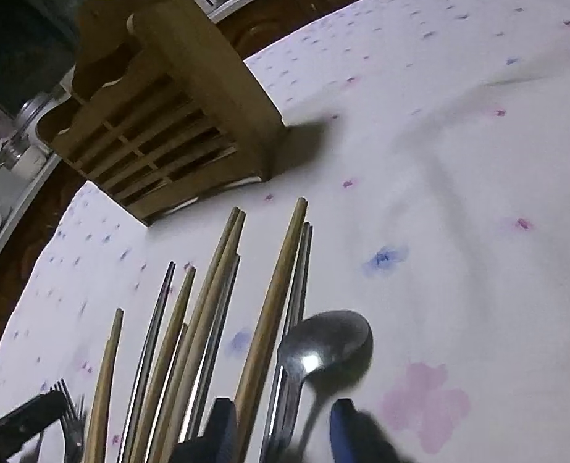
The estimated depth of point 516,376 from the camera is 9.3 centimetres.
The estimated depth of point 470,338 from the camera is 11.0 centimetres.
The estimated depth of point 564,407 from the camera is 7.8 centimetres.
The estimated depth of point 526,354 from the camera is 9.6 centimetres.
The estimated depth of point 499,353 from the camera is 10.1 centimetres.
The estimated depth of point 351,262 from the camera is 16.2 centimetres.
